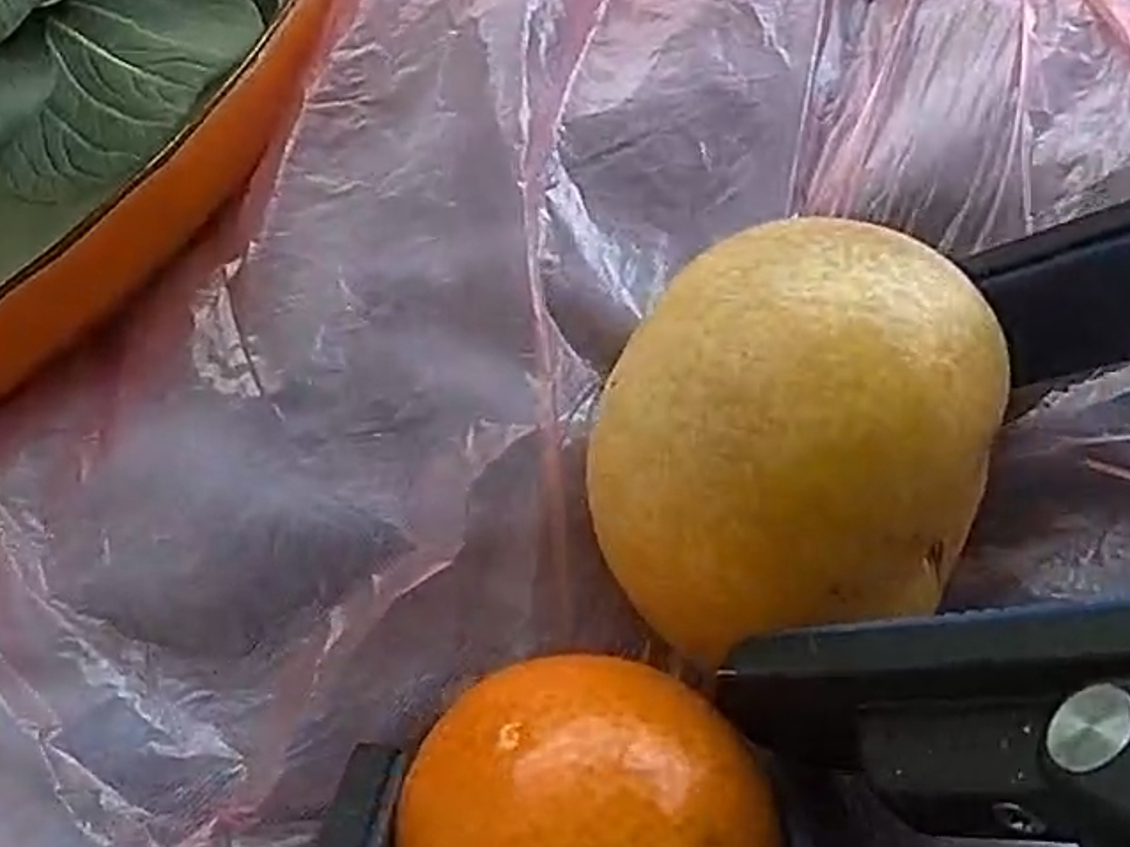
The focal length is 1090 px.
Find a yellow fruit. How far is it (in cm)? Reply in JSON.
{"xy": [803, 410], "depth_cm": 9.9}
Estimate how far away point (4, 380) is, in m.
0.132
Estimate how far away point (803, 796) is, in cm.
10.1
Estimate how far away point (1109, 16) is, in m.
0.149
